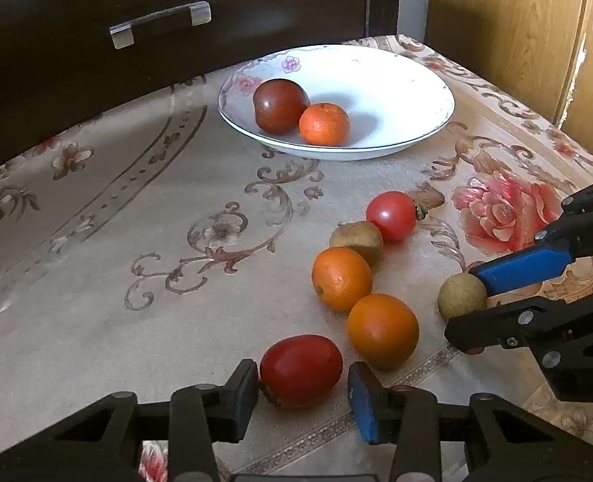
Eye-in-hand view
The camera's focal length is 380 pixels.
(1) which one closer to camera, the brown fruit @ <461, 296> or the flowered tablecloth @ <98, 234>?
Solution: The brown fruit.
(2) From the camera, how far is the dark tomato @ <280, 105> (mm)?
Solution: 256 mm.
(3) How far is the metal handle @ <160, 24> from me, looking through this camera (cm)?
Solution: 27.9 cm.
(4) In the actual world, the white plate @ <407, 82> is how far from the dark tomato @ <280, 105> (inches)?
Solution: 5.1 in.
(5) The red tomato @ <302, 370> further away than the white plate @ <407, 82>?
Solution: No.
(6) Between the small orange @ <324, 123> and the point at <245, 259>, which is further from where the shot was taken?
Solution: The small orange @ <324, 123>.
